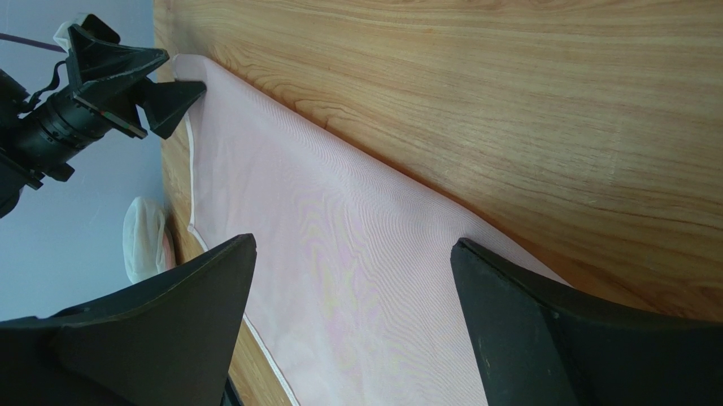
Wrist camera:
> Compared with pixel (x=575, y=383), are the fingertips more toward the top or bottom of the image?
top
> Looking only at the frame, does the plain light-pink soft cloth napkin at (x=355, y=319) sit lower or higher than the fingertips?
lower
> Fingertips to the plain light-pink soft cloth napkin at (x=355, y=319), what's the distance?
9.3 cm
